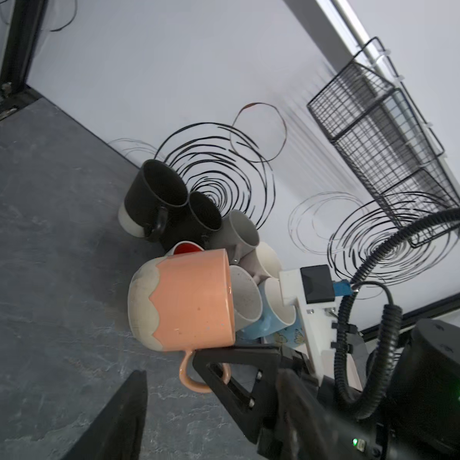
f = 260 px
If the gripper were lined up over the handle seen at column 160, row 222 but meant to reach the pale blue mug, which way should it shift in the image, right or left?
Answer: right
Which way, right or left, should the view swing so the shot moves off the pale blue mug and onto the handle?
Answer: left
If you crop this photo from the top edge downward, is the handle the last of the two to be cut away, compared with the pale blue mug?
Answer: no
